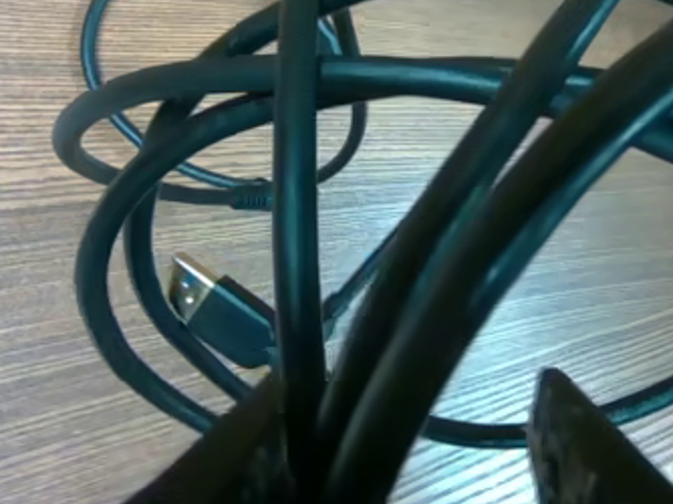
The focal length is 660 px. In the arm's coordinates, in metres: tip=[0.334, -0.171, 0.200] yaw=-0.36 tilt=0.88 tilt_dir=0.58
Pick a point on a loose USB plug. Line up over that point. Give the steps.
Loose USB plug: at (218, 305)
Where the gripper would land: (241, 361)
Gap right in the picture ≈ -0.007 m
Gap up in the picture ≈ 0.012 m
Picture right, in the arm's axes = (cos(yaw), sin(yaw)) = (cos(-0.36), sin(-0.36)) = (0.936, -0.352)
Picture up, in the arm's axes = (-sin(yaw), cos(yaw)) = (0.352, 0.936)
Move = gap right · picture right + gap up · picture up = -0.007 · (0.936, -0.352) + 0.012 · (0.352, 0.936) = (-0.002, 0.014) m
Target = tip + move = (0.334, -0.171) + (-0.002, 0.014) = (0.332, -0.157) m
Length of the move = √((-0.002)² + 0.014²) = 0.014 m
Lined up before the move (within 0.02 m)? 0.014 < 0.02, so yes
